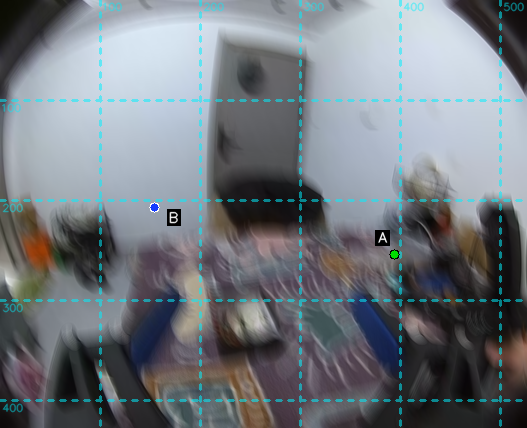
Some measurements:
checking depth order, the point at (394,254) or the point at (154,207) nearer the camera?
the point at (394,254)

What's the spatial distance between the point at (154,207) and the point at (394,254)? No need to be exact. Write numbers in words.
seventy-one inches

